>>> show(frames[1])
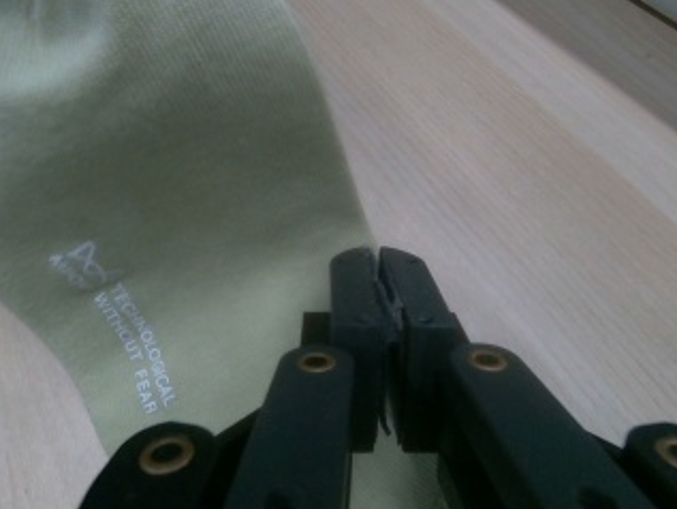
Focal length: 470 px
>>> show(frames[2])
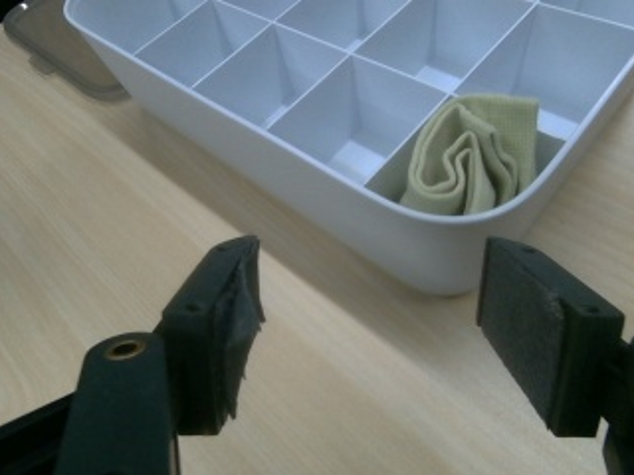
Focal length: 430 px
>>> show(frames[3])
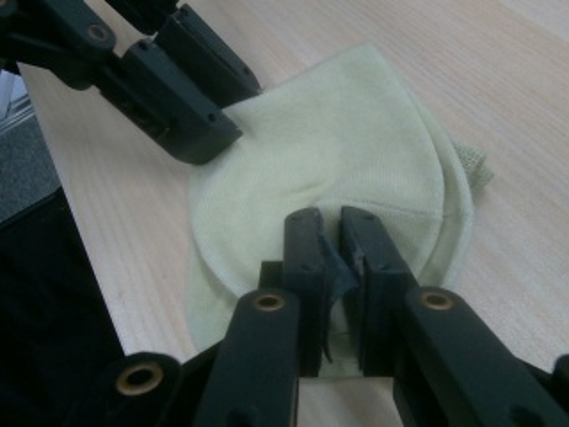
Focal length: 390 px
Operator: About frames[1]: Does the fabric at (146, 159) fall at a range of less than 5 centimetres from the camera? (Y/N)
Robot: N
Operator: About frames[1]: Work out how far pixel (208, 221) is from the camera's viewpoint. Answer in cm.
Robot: Approximately 12.1 centimetres
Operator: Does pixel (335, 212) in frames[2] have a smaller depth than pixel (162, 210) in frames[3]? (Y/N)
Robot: N
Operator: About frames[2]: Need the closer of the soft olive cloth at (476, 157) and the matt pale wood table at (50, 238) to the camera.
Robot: The soft olive cloth
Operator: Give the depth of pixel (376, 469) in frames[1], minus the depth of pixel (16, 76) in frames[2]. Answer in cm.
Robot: -30.8 centimetres
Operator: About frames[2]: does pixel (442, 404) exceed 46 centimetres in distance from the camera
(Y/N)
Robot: N
